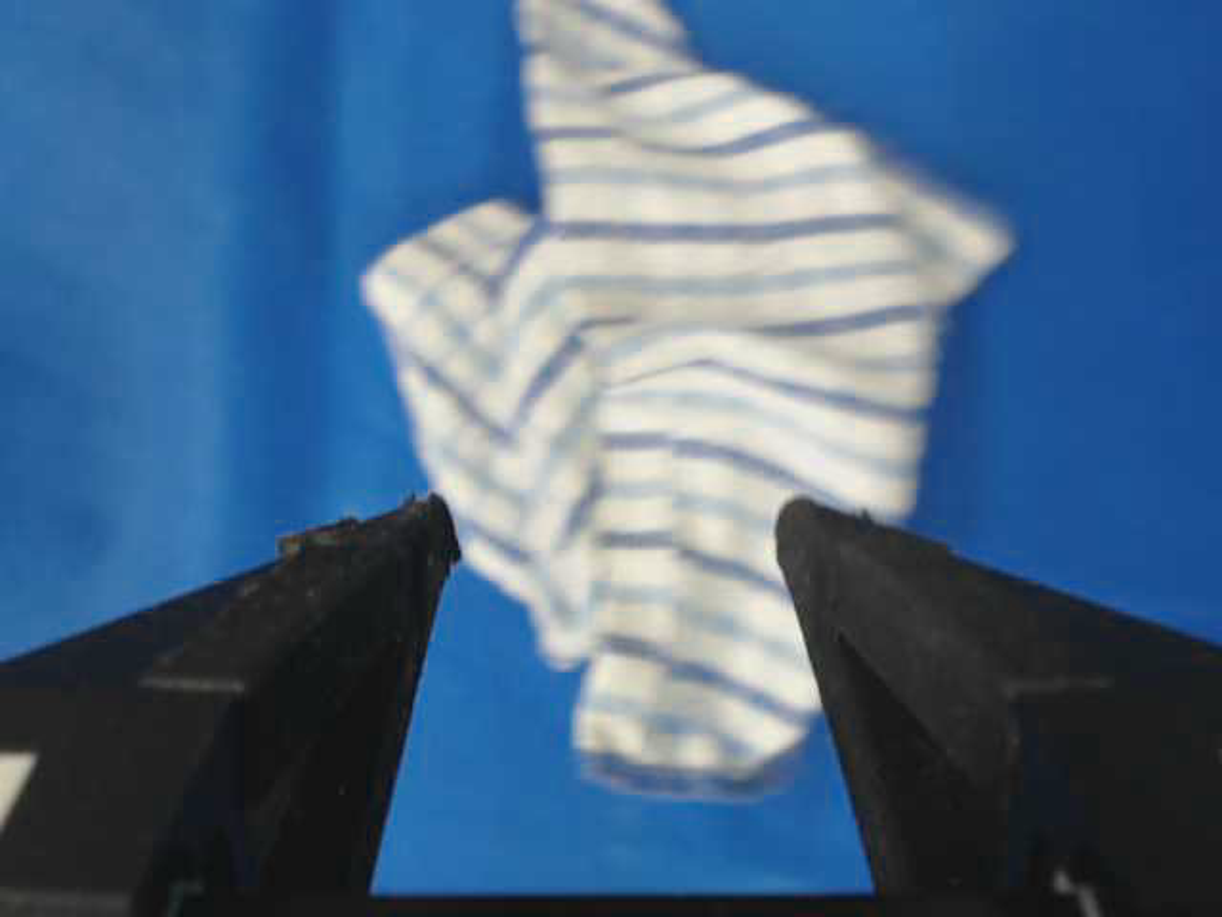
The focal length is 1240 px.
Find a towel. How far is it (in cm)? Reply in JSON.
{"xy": [707, 365], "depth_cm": 32.7}
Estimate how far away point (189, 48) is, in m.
0.345
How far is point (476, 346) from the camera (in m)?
0.337
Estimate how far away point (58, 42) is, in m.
0.342
